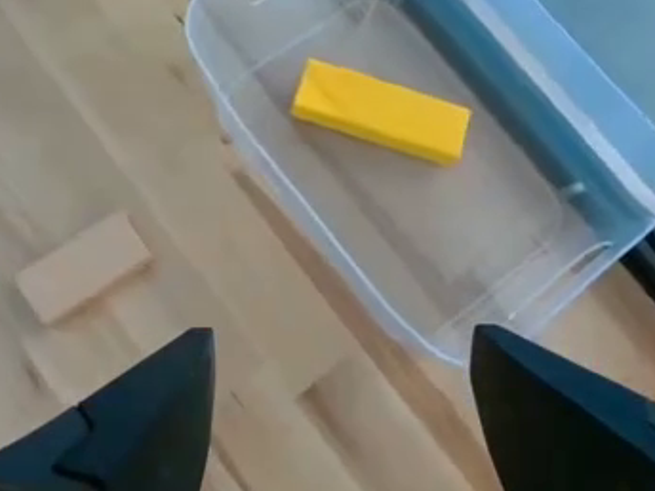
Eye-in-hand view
<question>Would it be wrong to say the plain light wooden block located at 82,267 is in the left half of the picture?</question>
<answer>No.</answer>
<question>If the arm adds an item to the left end of the row formed by the plain light wooden block located at 82,267 and the yellow painted wooden bar, which one does it go next to, the plain light wooden block located at 82,267 or the yellow painted wooden bar?</question>
<answer>The plain light wooden block.</answer>
